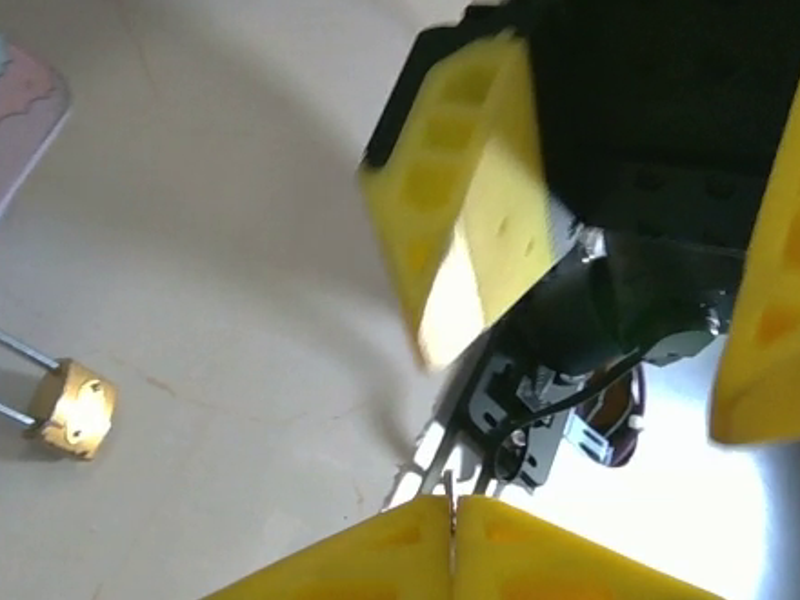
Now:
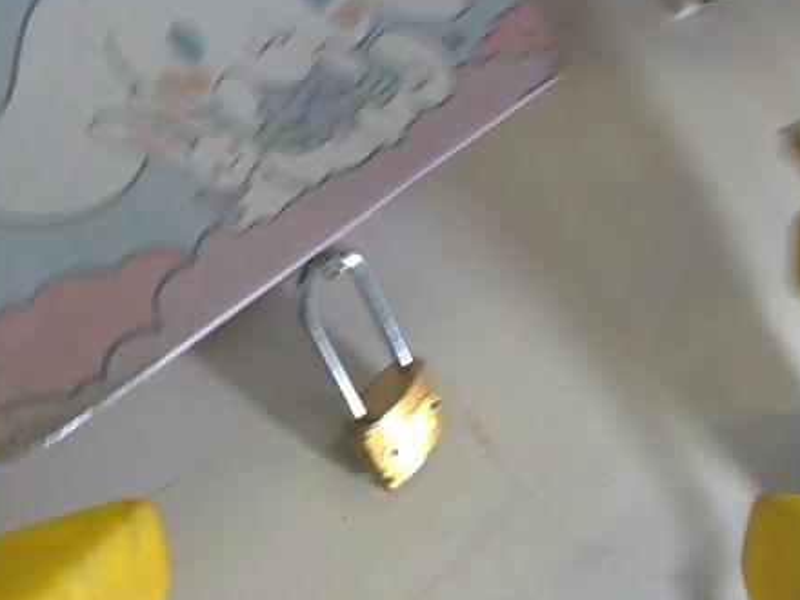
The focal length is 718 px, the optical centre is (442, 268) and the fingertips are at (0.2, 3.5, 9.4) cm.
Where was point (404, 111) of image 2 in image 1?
out of view
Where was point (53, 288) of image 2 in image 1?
out of view
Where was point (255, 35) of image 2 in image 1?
out of view
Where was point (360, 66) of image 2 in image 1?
out of view
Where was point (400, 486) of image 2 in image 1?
[96, 452]
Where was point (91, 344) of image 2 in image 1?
out of view
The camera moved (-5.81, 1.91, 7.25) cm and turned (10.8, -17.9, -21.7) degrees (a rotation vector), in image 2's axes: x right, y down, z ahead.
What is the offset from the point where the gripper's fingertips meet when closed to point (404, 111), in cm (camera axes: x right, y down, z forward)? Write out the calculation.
Same point in image 1: out of view, so can't triangulate
Depth by eye ≈ 16.1 cm
Right of the camera = (x - centre x) · depth / focal length = (404 - 442) · 16.1 / 718 = -0.9 cm
Down from the camera = (y - centre y) · depth / focal length = (111 - 268) · 16.1 / 718 = -3.5 cm
Offset = (right, down, depth) - fingertips = (-0.9, -3.5, 16.1) - (0.2, 3.5, 9.4) = (-1.1, -7.0, 6.7) cm
Between the fingers? no
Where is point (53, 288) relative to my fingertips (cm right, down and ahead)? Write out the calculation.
Same point in image 1: out of view, so can't triangulate
Depth by eye ≈ 10.9 cm
Right of the camera = (x - centre x) · depth / focal length = (53 - 442) · 10.9 / 718 = -5.9 cm
Down from the camera = (y - centre y) · depth / focal length = (288 - 268) · 10.9 / 718 = 0.3 cm
Offset = (right, down, depth) - fingertips = (-5.9, 0.3, 10.9) - (0.2, 3.5, 9.4) = (-6.1, -3.2, 1.5) cm
Between the fingers? no
